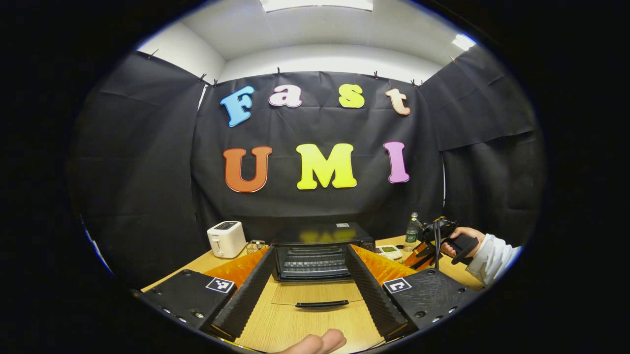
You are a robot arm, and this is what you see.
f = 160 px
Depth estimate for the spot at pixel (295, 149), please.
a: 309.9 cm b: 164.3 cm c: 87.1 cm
c: 87.1 cm

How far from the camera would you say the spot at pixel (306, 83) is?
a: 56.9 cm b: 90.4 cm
b: 90.4 cm

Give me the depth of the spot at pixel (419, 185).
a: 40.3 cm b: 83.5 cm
b: 83.5 cm

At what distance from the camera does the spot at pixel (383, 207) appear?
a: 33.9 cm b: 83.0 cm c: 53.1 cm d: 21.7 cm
b: 83.0 cm

